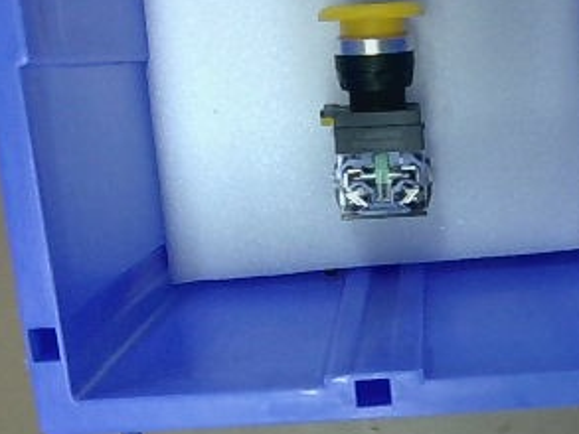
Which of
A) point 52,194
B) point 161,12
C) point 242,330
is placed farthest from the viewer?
point 161,12

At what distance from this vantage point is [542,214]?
0.355 metres

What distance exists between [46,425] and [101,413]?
0.055 ft

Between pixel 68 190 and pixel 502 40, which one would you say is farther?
pixel 502 40

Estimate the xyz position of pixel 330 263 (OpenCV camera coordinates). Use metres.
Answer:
(0.017, 0.019, 0.370)

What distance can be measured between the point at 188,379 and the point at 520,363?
0.103m

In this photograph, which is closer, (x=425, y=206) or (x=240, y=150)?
(x=425, y=206)

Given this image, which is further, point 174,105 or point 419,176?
point 174,105

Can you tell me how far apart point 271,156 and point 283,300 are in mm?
58

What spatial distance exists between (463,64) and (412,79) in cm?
2.7

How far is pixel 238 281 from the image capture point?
38.0cm

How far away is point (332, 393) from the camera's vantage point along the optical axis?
0.889 ft

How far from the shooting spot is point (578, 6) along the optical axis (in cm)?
33.9

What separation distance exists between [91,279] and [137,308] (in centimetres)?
3.9

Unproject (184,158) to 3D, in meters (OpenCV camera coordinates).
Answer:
(-0.041, -0.023, 0.371)

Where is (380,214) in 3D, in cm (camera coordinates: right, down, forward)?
(3.4, -0.1, 33.7)

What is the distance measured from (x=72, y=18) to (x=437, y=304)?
0.510 feet

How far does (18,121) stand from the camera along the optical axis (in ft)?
0.871

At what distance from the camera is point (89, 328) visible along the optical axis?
0.298 metres

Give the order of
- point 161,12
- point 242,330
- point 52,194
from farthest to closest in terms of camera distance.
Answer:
1. point 161,12
2. point 242,330
3. point 52,194

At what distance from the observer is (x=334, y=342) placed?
0.300 m

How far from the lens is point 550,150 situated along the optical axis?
0.350 m

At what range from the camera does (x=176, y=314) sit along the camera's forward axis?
35.3 centimetres
